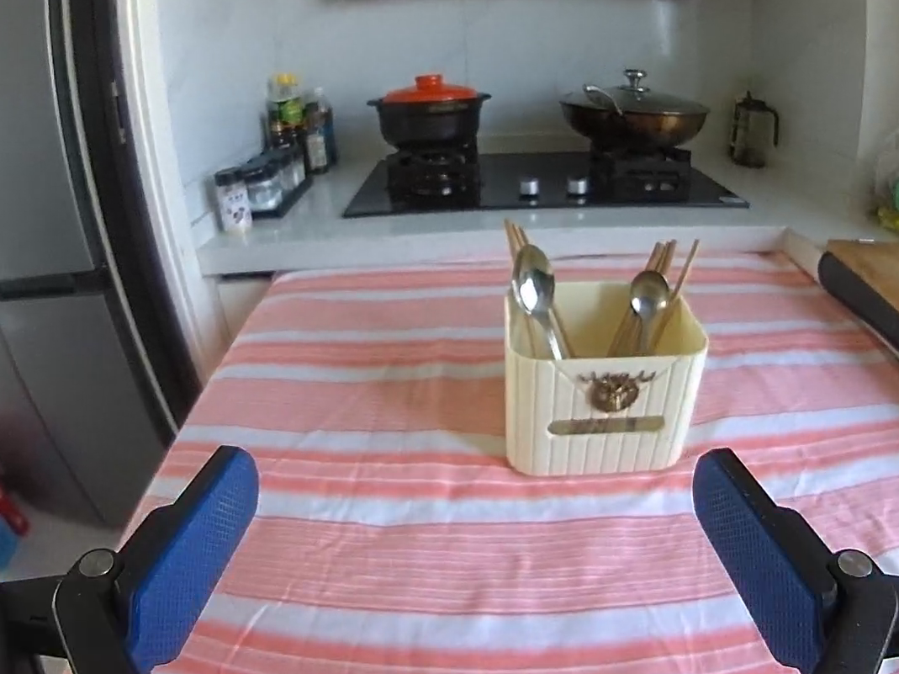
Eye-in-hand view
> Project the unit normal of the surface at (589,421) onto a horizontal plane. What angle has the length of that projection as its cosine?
2°.
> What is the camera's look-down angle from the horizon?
33°.
